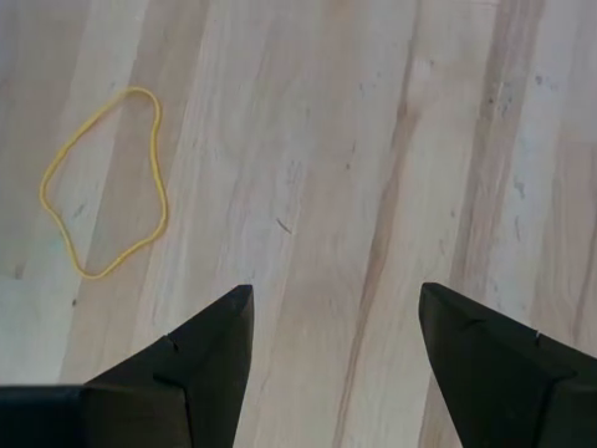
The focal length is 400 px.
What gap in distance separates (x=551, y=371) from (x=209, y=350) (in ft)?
0.179

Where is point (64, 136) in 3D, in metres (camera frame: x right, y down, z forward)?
(-0.174, -0.065, 0.296)

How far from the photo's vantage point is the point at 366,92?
260mm

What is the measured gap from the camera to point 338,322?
0.250m

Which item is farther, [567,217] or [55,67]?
[55,67]

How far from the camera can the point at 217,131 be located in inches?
10.84

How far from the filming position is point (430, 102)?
0.253m

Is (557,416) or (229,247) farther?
(229,247)

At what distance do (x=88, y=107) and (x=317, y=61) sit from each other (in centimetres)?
17.1

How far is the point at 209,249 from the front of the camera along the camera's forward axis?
0.882 feet

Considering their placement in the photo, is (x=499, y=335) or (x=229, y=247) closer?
(x=499, y=335)

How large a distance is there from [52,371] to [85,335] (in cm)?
3.6

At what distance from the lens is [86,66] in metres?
0.298

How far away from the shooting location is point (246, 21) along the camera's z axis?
279mm

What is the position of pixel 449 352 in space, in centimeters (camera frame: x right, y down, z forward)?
(3.3, 2.8, 8.7)

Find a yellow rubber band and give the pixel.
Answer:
(106, 181)

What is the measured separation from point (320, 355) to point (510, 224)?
13.9 centimetres

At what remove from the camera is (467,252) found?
241 millimetres
